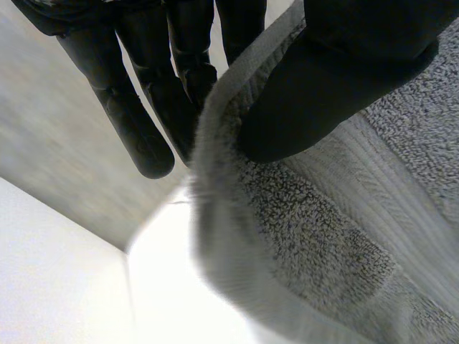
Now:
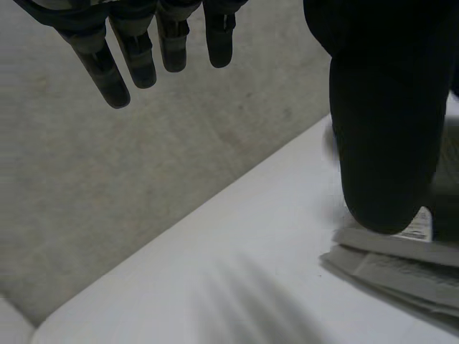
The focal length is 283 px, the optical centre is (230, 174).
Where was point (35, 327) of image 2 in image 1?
[123, 250]
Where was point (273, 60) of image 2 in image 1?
out of view
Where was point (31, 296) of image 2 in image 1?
[112, 227]
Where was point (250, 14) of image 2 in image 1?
out of view
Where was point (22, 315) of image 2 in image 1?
[110, 243]
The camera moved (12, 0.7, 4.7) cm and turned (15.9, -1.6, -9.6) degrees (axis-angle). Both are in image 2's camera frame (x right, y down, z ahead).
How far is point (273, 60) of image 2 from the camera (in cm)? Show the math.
In image 1: out of view, so can't triangulate
Depth by eye ≈ 73.7 cm
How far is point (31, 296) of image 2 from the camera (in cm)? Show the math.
In image 1: (112, 227)
Lens distortion: small
With the camera's turn undone = (112, 227) rotated by (-15.9, 1.6, 9.6) degrees = (97, 291)
Shift in x = 97 − 31 = 66 px
Pixels from centre = 97 − 230 = -133 px
Depth = (focal length × move right − pixels from centre × move ahead) / shift = (283 × 12 − (-133) × 4.7) / 66 = (3396 − (-625.1)) / 66 = 4021.1 / 66 = 60.9 cm
